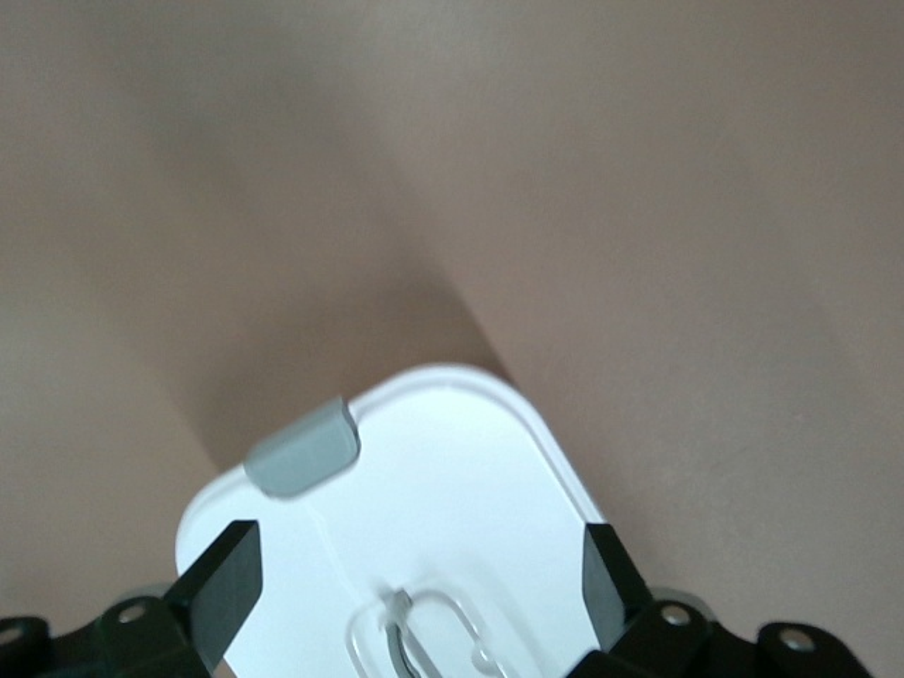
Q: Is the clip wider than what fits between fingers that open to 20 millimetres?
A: yes
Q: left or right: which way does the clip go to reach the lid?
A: right
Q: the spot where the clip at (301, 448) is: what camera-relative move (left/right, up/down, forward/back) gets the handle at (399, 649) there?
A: left: 49 millimetres / up: 114 millimetres / back: 16 millimetres
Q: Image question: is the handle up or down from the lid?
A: down
